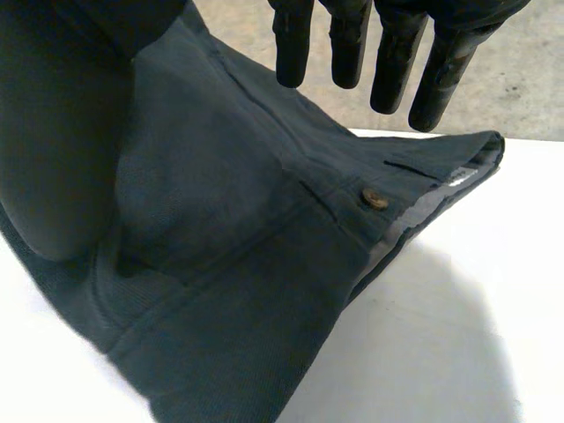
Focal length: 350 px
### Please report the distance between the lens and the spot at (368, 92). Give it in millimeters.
646 mm

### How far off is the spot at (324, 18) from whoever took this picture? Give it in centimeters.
64.2 cm

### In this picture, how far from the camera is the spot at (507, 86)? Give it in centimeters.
54.1 cm

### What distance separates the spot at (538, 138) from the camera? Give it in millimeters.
541 mm

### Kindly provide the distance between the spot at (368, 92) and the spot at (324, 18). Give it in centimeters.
15.9 cm

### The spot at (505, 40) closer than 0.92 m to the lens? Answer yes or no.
Yes

